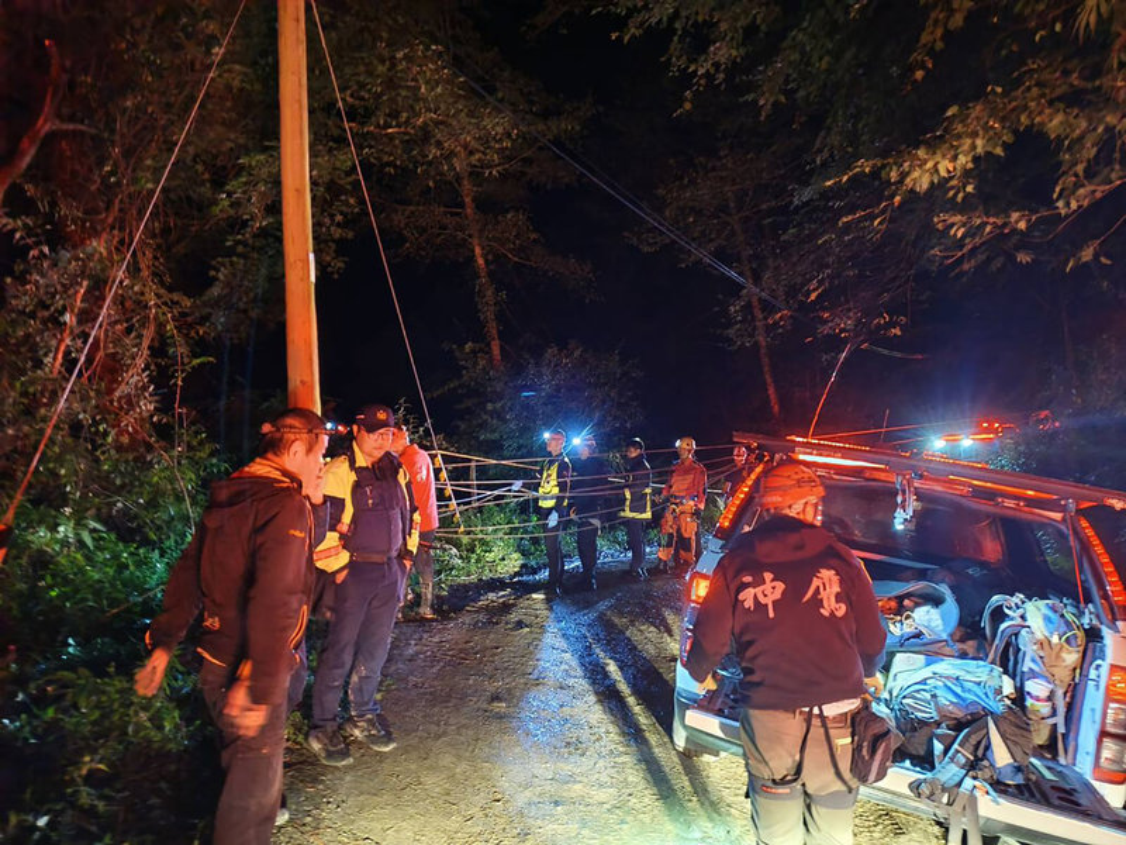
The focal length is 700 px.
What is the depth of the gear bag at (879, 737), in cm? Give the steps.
Edge pixels: (869, 700), (868, 785)
Actual span ~ 30.5 cm
Span in the image = sqrt((869 - 868)**2 + (785 - 700)**2) = 85 px
Depth = focal length * actual span / span in the image = 700 * 30.5 / 85 = 251.2 cm
